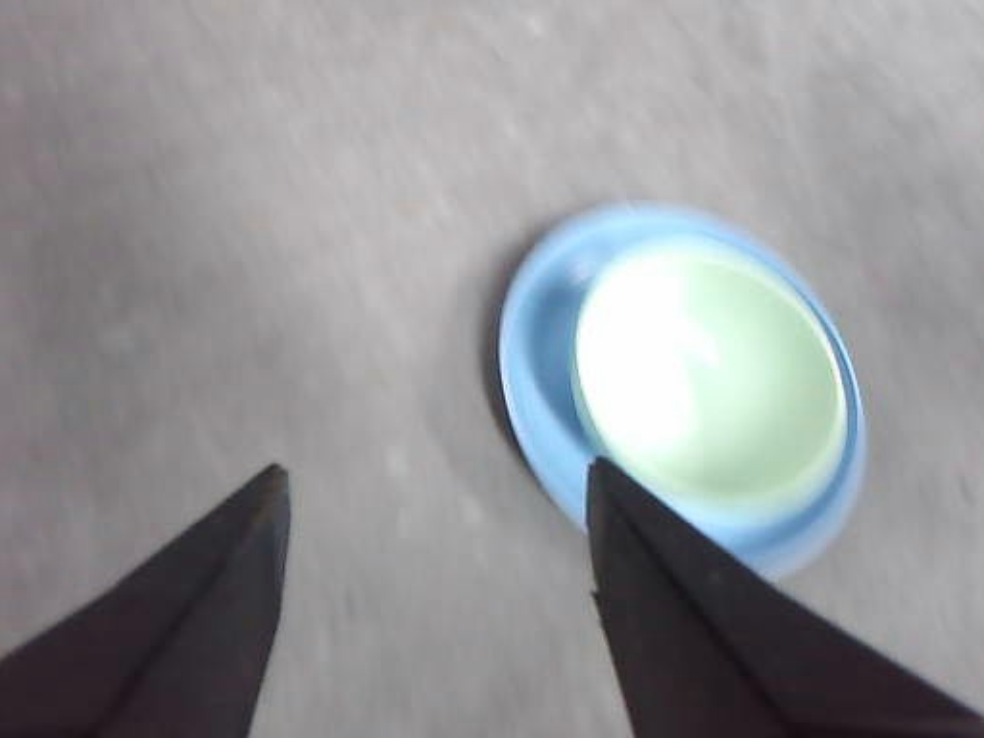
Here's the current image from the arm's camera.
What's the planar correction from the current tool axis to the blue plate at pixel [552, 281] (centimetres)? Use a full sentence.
To line the gripper up with the blue plate at pixel [552, 281] in its own frame, it should move 5.9 centimetres right and 9.6 centimetres down.
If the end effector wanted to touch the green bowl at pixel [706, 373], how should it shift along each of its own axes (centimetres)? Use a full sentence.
In the end effector's own frame, reaching the green bowl at pixel [706, 373] takes a move of 14.4 centimetres right, 14.5 centimetres down and 32.4 centimetres forward.
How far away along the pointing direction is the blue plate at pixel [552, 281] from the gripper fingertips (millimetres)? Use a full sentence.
The along-axis distance from the fingertips to the blue plate at pixel [552, 281] works out to 336 millimetres.
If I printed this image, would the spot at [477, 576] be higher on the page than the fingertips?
No.
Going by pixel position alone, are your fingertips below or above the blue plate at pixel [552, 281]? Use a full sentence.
In the image, the fingertips are below the blue plate at pixel [552, 281].
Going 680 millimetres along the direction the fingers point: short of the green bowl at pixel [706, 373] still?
no
